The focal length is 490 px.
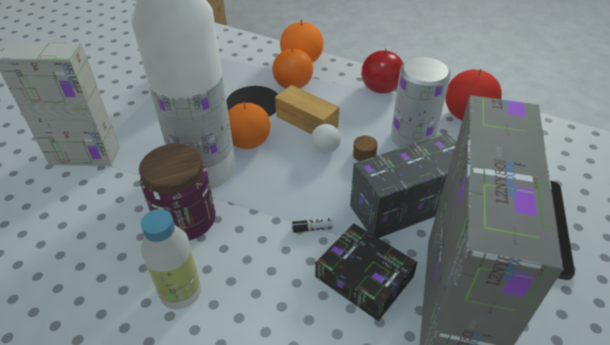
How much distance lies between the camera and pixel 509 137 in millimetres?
404

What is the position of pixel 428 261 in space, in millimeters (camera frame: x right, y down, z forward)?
(140, 101, 556)

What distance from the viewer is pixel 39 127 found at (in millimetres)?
649

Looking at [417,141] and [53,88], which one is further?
[417,141]

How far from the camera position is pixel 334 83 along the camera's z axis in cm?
83.7

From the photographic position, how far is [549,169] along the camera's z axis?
0.689 metres

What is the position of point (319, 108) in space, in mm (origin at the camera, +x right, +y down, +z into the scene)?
(22, -95, 725)

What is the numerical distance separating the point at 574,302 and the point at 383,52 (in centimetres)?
45.0

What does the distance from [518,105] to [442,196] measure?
0.434 feet

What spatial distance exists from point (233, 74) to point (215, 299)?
1.461 feet

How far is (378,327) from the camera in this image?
1.710 ft

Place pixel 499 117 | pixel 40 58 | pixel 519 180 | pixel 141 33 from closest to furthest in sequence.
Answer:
1. pixel 519 180
2. pixel 499 117
3. pixel 141 33
4. pixel 40 58

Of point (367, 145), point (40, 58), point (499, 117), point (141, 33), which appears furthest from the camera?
point (367, 145)

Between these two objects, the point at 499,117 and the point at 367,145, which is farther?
the point at 367,145

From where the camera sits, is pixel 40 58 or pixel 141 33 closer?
pixel 141 33

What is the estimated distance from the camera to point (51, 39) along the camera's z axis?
3.125ft

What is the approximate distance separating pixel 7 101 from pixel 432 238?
716 millimetres

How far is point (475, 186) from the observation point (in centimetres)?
36.5

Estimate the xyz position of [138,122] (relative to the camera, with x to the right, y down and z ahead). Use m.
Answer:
(-0.263, -0.079, 0.767)

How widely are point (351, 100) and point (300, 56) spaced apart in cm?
10.9

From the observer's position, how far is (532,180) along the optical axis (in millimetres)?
369

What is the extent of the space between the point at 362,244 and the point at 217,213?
0.196 meters

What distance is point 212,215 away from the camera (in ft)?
1.989
